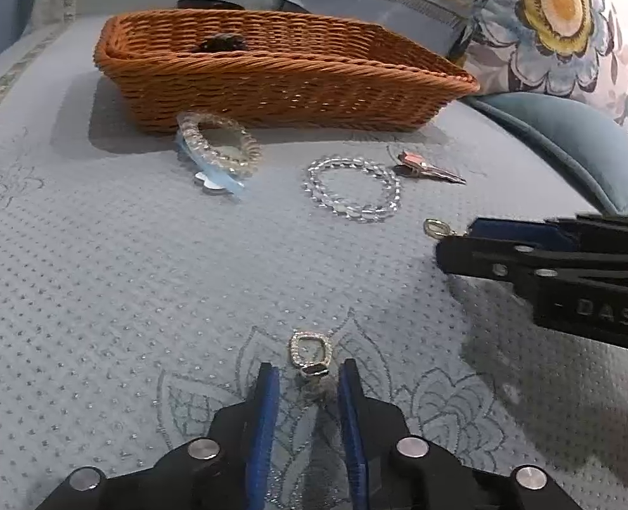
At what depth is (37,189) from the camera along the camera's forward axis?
17.6 cm

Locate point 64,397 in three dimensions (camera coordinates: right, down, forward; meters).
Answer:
(-0.082, 0.046, 0.103)

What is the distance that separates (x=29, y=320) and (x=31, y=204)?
82 millimetres

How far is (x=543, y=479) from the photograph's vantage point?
0.060 meters

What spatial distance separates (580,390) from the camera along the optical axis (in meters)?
0.147

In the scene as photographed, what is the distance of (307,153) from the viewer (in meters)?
0.247

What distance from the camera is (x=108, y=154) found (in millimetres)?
211

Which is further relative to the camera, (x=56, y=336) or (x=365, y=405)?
(x=56, y=336)

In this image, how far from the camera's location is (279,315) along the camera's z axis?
14.7cm

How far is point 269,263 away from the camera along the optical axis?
6.57 inches

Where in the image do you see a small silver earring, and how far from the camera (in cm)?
(310,360), 13.6 cm

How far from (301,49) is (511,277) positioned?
32.6 centimetres

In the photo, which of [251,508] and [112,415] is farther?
[112,415]

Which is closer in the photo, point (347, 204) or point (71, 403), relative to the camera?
point (71, 403)

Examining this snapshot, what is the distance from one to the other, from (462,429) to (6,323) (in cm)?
18.0

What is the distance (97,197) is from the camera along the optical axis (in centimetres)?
17.8

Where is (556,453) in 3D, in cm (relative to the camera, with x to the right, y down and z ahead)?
(10.0, 7.9, 12.1)
